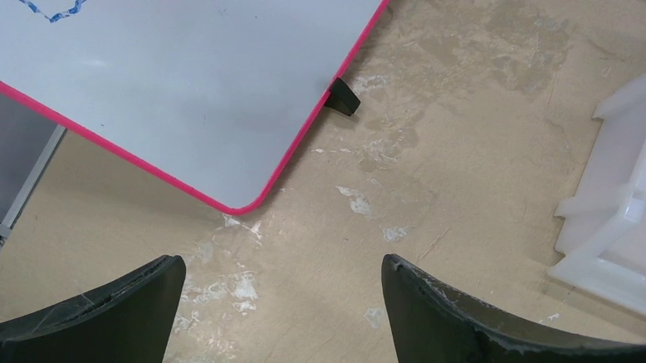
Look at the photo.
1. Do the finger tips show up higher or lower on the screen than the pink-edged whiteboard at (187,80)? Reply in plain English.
The finger tips are lower in the image.
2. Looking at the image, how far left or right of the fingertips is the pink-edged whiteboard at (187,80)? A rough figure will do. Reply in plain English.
The off-center distance of the pink-edged whiteboard at (187,80) from the gripper centerline is 7 centimeters left.
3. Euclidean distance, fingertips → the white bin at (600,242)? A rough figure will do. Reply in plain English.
The straight-line distance between the gripper tips and the white bin at (600,242) is 21 centimeters.
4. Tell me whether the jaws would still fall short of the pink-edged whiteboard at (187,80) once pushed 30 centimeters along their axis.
No
